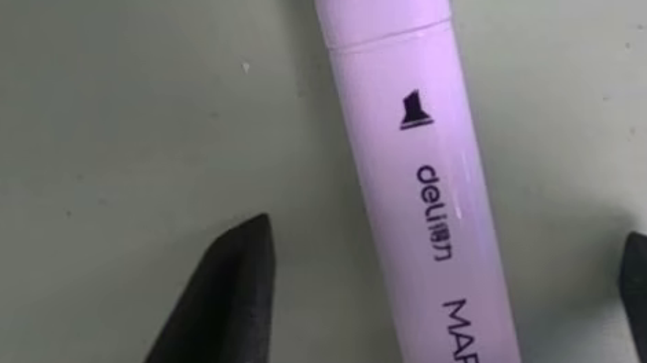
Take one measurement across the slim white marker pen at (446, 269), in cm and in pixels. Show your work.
Physical span ≈ 1.5 cm
Endpoints: (385, 282), (500, 258)
Span in pixels = √((500 - 385)² + (282 - 258)²) = 117 px
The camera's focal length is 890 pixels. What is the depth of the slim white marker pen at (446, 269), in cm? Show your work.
Depth = focal length × physical span / span in pixels = 890 × 1.5 / 117 = 11.4 cm
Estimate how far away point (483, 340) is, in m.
0.116
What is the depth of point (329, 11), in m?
0.104
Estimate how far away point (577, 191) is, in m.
0.125
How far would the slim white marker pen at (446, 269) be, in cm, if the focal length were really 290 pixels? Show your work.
Depth = focal length × physical span / span in pixels = 290 × 1.5 / 117 = 3.7 cm
